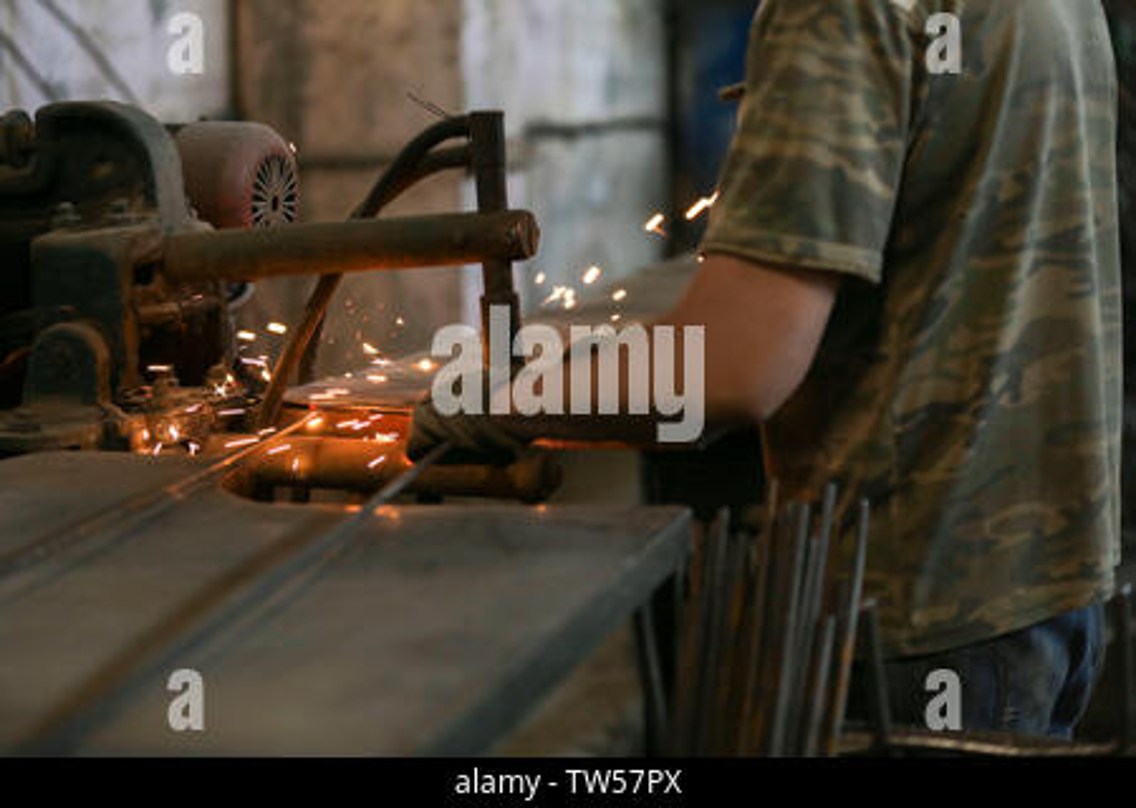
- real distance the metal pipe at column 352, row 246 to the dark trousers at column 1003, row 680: 1.14 m.
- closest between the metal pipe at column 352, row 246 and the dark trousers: The dark trousers.
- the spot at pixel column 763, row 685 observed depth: 2.21 m.
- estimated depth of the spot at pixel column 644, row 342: 2.46 m.
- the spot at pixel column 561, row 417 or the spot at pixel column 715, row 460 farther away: The spot at pixel column 715, row 460.
